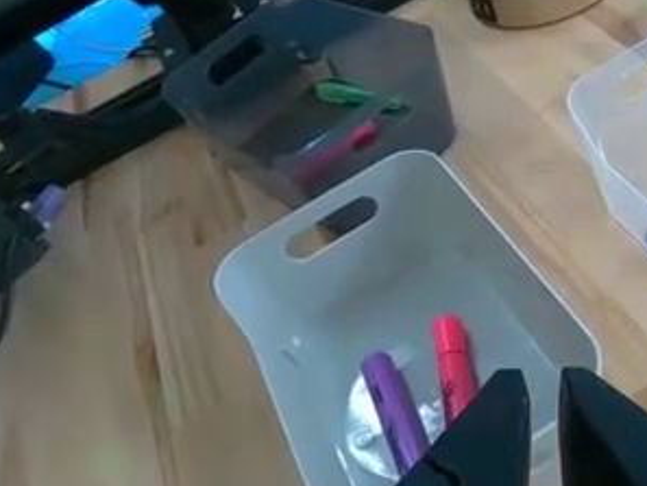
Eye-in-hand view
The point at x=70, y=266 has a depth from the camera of 62.2 cm.
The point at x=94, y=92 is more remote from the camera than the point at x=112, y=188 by 15.7 cm.
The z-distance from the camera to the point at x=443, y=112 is 49.7 cm.
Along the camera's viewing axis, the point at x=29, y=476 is 48.3 cm out.
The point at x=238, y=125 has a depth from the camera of 63.2 cm.
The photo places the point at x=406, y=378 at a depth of 39.7 cm.
